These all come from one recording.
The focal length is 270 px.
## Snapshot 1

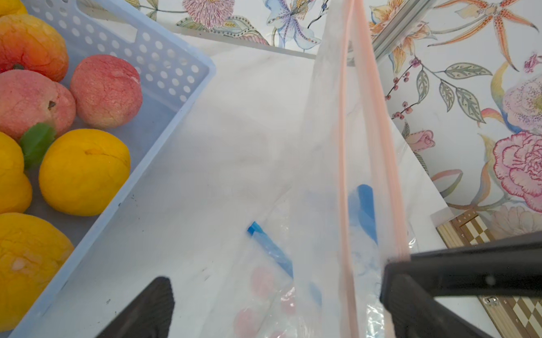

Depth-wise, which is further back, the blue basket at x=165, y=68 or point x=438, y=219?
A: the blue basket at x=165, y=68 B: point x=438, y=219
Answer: B
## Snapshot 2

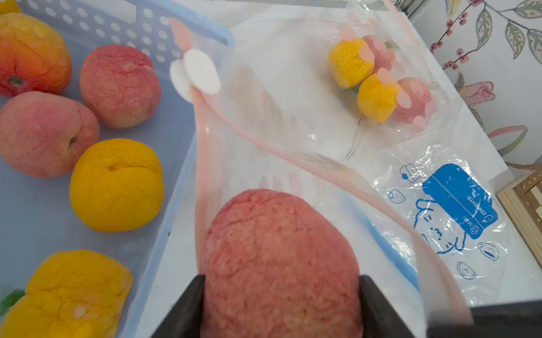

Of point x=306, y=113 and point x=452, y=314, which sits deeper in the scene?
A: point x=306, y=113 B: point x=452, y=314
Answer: A
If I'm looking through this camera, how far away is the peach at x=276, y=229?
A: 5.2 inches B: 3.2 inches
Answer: B
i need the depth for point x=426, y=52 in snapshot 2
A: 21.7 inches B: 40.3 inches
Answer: A
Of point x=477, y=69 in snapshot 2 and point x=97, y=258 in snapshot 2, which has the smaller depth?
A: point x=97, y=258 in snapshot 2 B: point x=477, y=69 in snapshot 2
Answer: A
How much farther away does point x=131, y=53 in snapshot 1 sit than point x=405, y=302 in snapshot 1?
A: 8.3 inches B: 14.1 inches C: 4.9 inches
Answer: A
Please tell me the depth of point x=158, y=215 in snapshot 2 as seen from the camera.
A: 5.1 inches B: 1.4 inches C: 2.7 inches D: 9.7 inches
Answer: D
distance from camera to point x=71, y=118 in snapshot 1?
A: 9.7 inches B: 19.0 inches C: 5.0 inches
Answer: A
